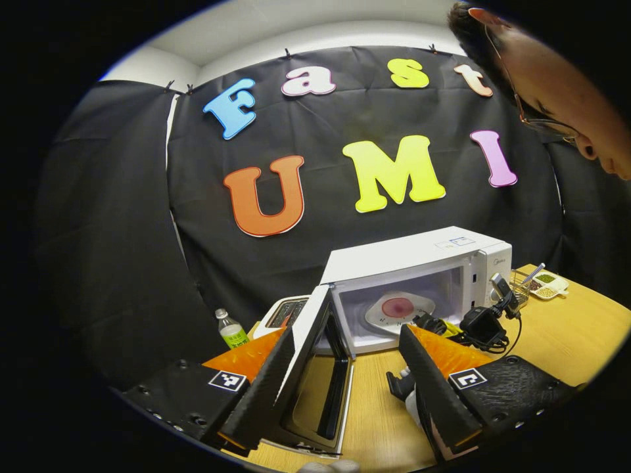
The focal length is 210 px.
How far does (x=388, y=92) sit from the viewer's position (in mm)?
614

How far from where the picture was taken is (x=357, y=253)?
508mm

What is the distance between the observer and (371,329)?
0.44m

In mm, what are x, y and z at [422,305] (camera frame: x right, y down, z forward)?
(266, 200, 454)

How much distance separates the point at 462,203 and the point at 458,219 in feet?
0.24

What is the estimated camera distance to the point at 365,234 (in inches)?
26.92

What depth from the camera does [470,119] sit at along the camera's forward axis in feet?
1.85

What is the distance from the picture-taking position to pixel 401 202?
665mm

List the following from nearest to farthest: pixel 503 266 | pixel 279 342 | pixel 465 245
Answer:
pixel 279 342, pixel 503 266, pixel 465 245

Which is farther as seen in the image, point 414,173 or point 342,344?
point 414,173

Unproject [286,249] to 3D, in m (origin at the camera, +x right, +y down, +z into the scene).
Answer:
(-0.099, 0.048, 0.700)

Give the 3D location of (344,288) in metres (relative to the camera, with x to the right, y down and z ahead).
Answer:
(0.047, 0.097, 0.337)

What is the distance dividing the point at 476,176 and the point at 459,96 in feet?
1.46

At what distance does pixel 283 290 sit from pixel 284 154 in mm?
537

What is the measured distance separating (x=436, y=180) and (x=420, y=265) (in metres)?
0.49

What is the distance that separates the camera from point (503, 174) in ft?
1.81

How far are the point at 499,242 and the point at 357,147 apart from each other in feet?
1.84

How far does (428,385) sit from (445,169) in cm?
78.9

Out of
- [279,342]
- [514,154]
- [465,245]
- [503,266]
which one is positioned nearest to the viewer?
[279,342]

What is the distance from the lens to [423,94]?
591mm

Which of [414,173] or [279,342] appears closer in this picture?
[279,342]

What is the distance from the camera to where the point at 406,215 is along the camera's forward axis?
0.66m

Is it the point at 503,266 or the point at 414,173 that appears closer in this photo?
the point at 503,266
